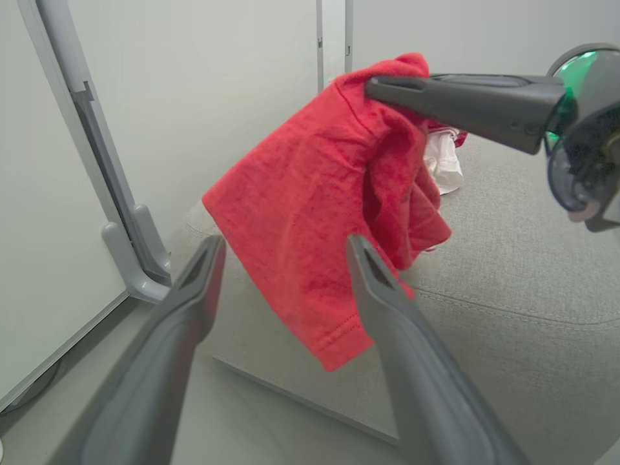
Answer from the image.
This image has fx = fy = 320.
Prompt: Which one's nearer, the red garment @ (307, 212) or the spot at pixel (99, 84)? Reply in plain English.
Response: Looks like the red garment @ (307, 212).

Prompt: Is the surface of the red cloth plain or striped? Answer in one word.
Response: Plain

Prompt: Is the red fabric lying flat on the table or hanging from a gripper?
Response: It is hanging from a gripper.

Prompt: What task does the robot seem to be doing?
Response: It seems to be handling a piece of cloth, perhaps to fold or sort it.

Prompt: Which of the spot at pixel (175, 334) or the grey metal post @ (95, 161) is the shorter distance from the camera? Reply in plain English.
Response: Looks like the spot at pixel (175, 334).

